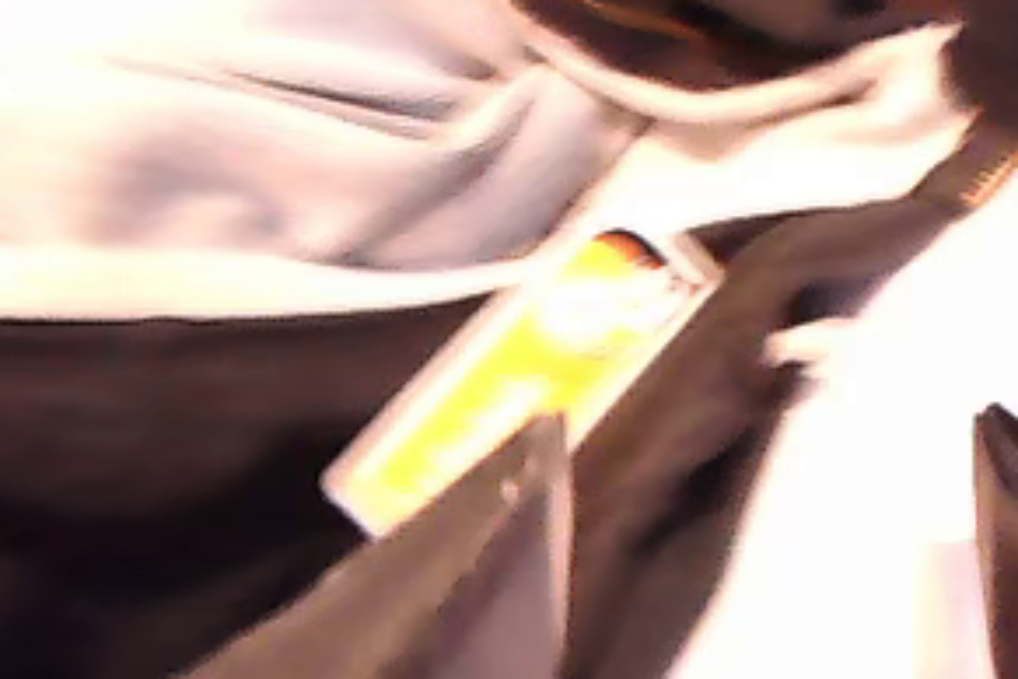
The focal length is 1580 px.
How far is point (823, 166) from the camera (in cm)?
40.2
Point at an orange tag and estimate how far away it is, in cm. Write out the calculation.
Pixel: (568, 341)
Edge pixels: (374, 533), (666, 241)
Size in pixels = √((666 - 374)² + (533 - 241)²) = 413 px
Actual size ≈ 10.0 cm
Depth = focal length · actual size / size in pixels = 1580 · 10.0 / 413 = 38.3 cm
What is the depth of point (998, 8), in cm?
18.7
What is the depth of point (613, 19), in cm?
42.2
